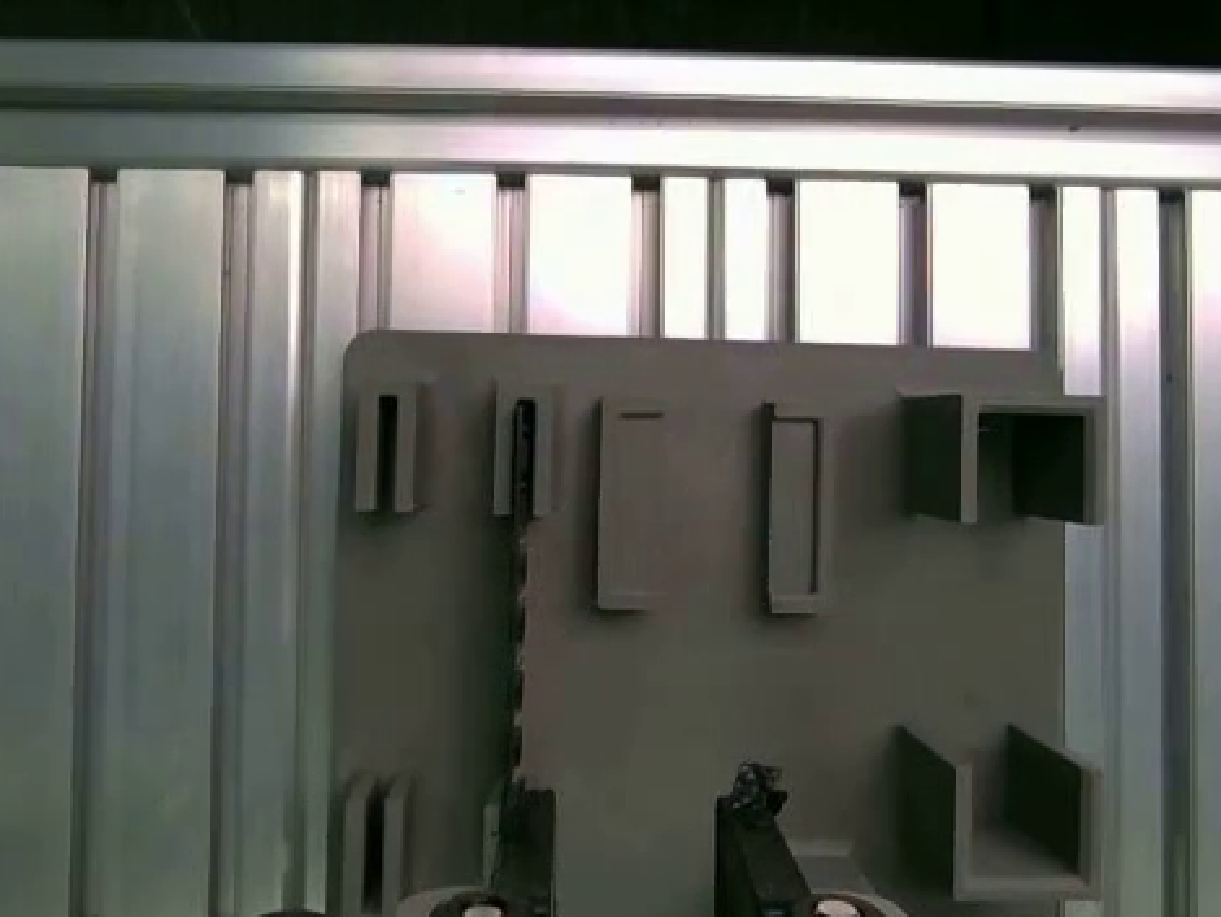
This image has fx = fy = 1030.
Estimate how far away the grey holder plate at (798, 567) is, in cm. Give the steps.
True span ≈ 20.7 cm
Opposite edges: (336, 657), (1060, 663)
Span in the image = sqrt((1060 - 336)^2 + (663 - 657)^2) = 724 px
Depth = focal length * true span / span in the image = 1030 * 20.7 / 724 = 29.4 cm
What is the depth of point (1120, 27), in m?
1.115
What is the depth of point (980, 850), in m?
0.268
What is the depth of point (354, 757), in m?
0.287
